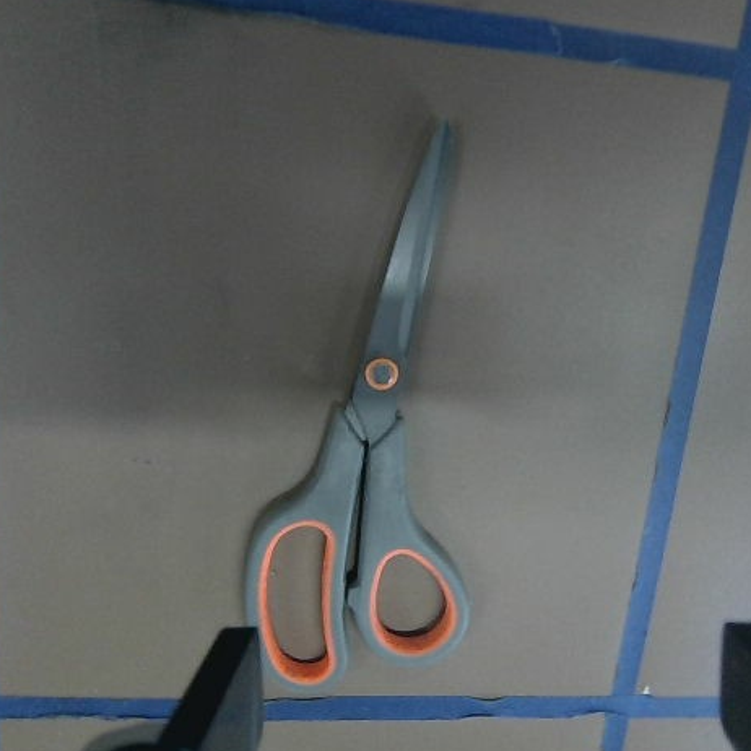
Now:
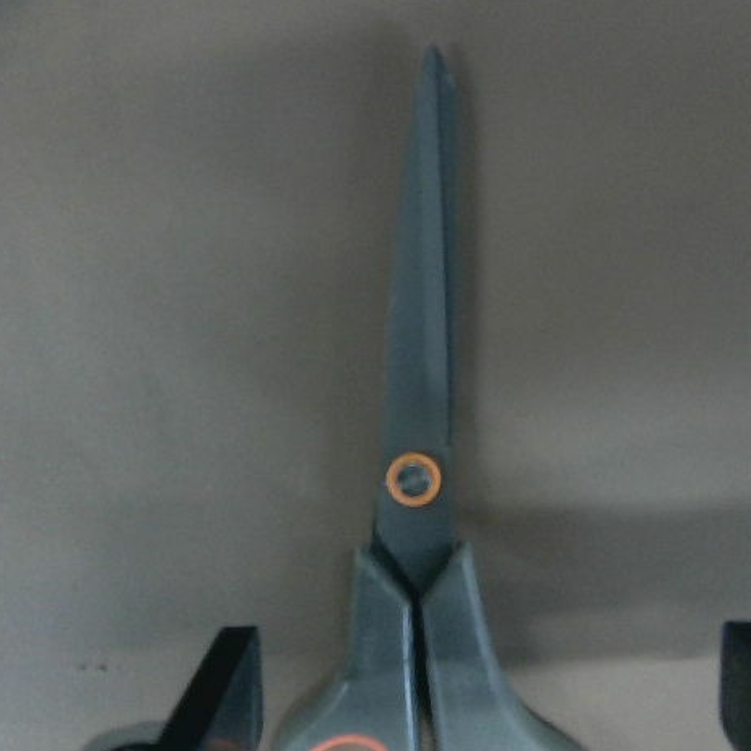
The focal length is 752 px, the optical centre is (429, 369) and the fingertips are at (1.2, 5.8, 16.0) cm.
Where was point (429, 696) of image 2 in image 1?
[363, 506]
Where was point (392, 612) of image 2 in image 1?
[352, 450]
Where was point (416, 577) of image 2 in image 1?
[370, 433]
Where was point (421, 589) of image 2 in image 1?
[372, 440]
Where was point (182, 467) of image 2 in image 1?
[232, 341]
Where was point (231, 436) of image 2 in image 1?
[267, 327]
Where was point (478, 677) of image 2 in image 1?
[396, 499]
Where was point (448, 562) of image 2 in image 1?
[391, 427]
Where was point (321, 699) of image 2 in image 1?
[297, 496]
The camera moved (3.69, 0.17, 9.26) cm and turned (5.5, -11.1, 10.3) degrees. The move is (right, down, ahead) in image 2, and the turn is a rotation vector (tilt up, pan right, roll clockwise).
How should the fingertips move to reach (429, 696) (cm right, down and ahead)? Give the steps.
In image 1: (363, 506)
Lens distortion: small
With the camera's turn undone = (363, 506) rotated by (-5.5, 11.1, -10.3) degrees = (542, 580)
Parallax in y = 580 - 696 = -116 px
Pixels from centre = 580 - 369 = 211 px
Depth = (focal length · move down - pixels from centre · move ahead) / parallax = (752 · 0.17 - 211 · 9.26) / (-116) = (127.84 - 1953.86) / (-116) = -1826.02 / (-116) = 15.7 cm
Right of the camera = (x - centre x) · depth / focal length = (429 - 429) · 15.7 / 752 = 0.0 cm
Down from the camera = (y - centre y) · depth / focal length = (696 - 369) · 15.7 / 752 = 6.8 cm
From the fingertips = (right, down, depth) - fingertips = (0.0, 6.8, 15.7) - (1.2, 5.8, 16.0) = (-1.2, 1.0, -0.3) cm
Would closing now pinch that exact spot? yes
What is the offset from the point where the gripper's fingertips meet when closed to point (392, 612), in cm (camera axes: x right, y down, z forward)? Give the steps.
In image 1: (352, 450)
Lens distortion: small
With the camera's turn undone = (352, 450) rotated by (-5.5, 11.1, -10.3) degrees = (520, 523)
Parallax in x = 520 - 392 = 128 px
Pixels from centre = 520 - 429 = 91 px
Depth = (focal length · move right - pixels from centre · move ahead) / parallax = (752 · 3.69 - 91 · 9.26) / 128 = (2774.88 - 842.66) / 128 = 1932.22 / 128 = 15.1 cm
Right of the camera = (x - centre x) · depth / focal length = (392 - 429) · 15.1 / 752 = -0.7 cm
Down from the camera = (y - centre y) · depth / focal length = (612 - 369) · 15.1 / 752 = 4.9 cm
From the fingertips = (right, down, depth) - fingertips = (-0.7, 4.9, 15.1) - (1.2, 5.8, 16.0) = (-1.9, -0.9, -0.9) cm
Would closing now pinch that exact spot? maybe
